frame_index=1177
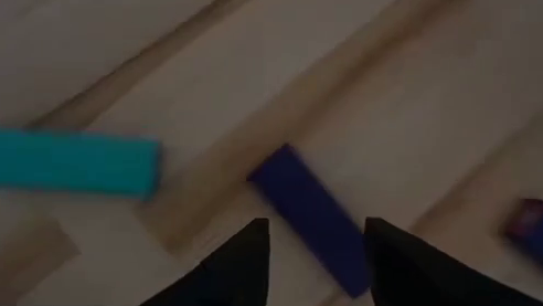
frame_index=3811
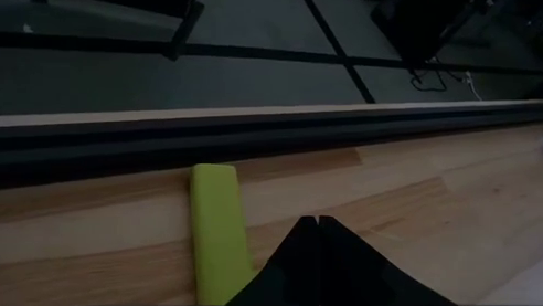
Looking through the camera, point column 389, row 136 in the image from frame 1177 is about 17.8 cm away.
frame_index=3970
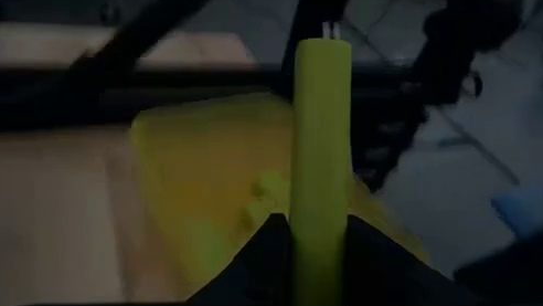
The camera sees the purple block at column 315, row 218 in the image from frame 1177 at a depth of 16.1 cm.
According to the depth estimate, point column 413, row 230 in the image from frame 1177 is 17.8 cm from the camera.
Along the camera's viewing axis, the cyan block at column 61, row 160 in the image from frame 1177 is 15.3 cm out.
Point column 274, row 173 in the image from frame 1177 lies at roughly 16.1 cm from the camera.
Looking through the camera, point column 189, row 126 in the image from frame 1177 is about 17.1 cm away.
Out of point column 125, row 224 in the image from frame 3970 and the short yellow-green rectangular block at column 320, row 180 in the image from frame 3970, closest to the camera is the short yellow-green rectangular block at column 320, row 180 in the image from frame 3970.
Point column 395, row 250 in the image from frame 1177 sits 7.8 cm from the camera.
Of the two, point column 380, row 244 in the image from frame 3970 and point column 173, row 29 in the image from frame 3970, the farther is point column 173, row 29 in the image from frame 3970.
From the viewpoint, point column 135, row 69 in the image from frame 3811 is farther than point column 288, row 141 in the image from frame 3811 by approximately 113.1 cm.
